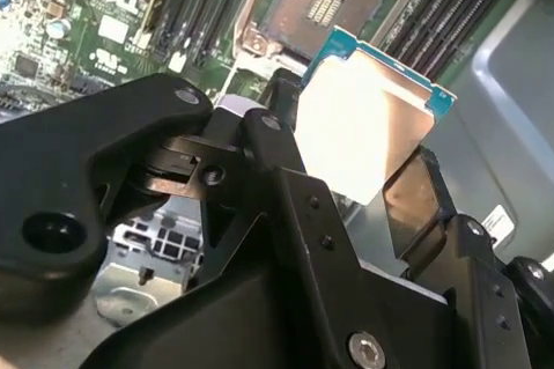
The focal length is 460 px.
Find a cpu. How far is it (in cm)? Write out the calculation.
Pixel: (367, 122)
Edge pixels: (303, 88), (410, 152)
Size in the image = √((410 − 303)² + (152 − 88)²) = 125 px
Actual size ≈ 4.1 cm
Distance from the camera = focal length × actual size / size in the image = 460 × 4.1 / 125 = 15.1 cm
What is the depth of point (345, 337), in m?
0.063
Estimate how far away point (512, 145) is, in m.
0.216
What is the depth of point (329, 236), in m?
0.081
